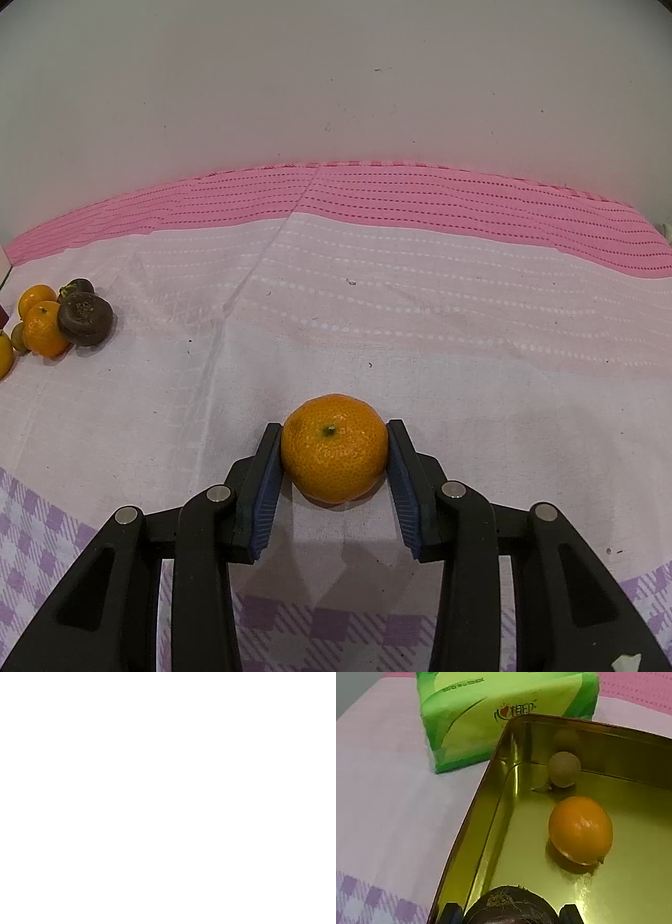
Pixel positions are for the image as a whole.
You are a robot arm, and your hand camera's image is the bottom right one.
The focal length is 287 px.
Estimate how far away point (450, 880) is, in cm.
12.8
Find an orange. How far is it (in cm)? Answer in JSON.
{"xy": [581, 830], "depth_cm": 15.4}
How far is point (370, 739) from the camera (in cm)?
25.4
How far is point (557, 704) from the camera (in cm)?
19.4
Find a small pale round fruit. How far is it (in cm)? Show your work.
Position in the image: (564, 769)
Edges: (564, 751), (564, 788)
Apparent size = 788 - 751 = 37 px
Actual size ~ 2.6 cm
Distance from the camera = focal length * actual size / apparent size = 287 * 2.6 / 37 = 20.2 cm
